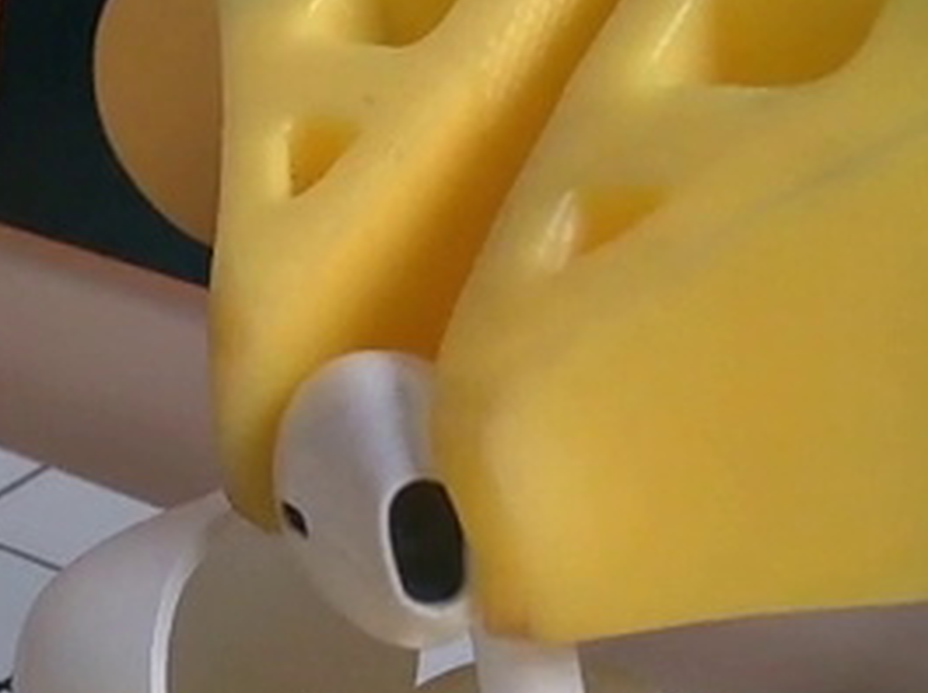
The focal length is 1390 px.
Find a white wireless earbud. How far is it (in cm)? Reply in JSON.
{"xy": [372, 526], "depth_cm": 6.7}
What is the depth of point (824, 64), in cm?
7.4
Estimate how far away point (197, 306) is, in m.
0.791
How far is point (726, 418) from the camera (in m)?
0.067
